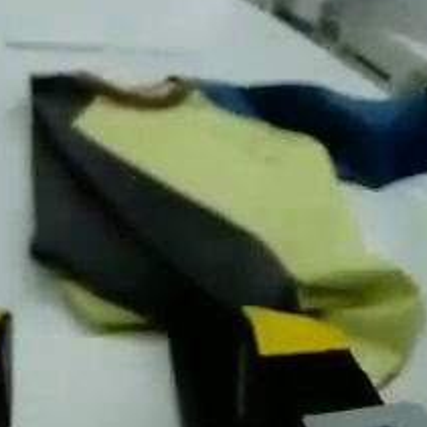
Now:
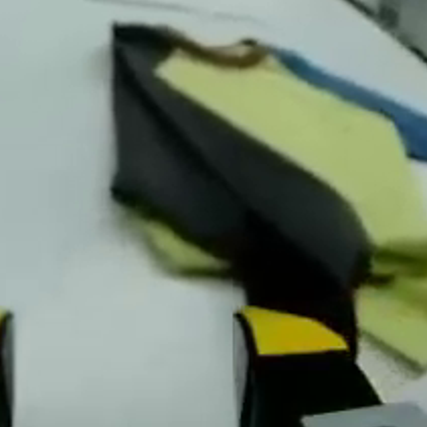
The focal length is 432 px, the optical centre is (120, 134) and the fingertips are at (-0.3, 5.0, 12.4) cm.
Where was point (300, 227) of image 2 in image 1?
[217, 276]
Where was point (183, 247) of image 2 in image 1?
[101, 304]
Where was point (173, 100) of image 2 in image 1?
[89, 153]
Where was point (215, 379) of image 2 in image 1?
[149, 425]
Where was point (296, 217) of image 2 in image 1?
[213, 266]
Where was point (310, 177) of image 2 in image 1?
[228, 221]
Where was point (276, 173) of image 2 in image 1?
[193, 220]
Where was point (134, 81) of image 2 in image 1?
[51, 137]
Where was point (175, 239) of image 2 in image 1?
[93, 297]
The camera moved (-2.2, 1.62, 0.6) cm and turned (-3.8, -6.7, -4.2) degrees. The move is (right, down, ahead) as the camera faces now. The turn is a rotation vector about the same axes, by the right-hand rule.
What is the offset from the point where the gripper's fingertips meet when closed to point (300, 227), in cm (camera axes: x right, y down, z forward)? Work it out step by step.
Match in image 1: (217, 276)
Lens distortion: too large to triangulate
Estimated depth ~ 19.7 cm
Right of the camera ~ 8.9 cm
Down from the camera ~ 4.6 cm
Offset = (right, down, depth) - fingertips = (8.9, 4.6, 19.7) - (-0.3, 5.0, 12.4) = (9.2, -0.4, 7.3) cm
Between the fingers? no
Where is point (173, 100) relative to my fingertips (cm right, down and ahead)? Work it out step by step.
Match in image 1: (89, 153)
Lens distortion: small
With the camera's turn undone = (89, 153) rotated by (3.8, 6.7, 4.2) degrees = (139, 124)
Shift in x = 139 - 173 = -34 px
Pixels from centre = 139 - 120 = 19 px
Depth = (focal length * move right - pixels from centre * move ahead) / shift = (432 * (-2.2) - 19 * 0.6) / (-34) = (-950.4 - 11.4) / (-34) = -961.8 / (-34) = 28.3 cm
Right of the camera = (x - centre x) * depth / focal length = (173 - 120) * 28.3 / 432 = 3.5 cm
Down from the camera = (y - centre y) * depth / focal length = (100 - 134) * 28.3 / 432 = -2.2 cm
Offset = (right, down, depth) - fingertips = (3.5, -2.2, 28.3) - (-0.3, 5.0, 12.4) = (3.8, -7.2, 15.9) cm
Between the fingers? no
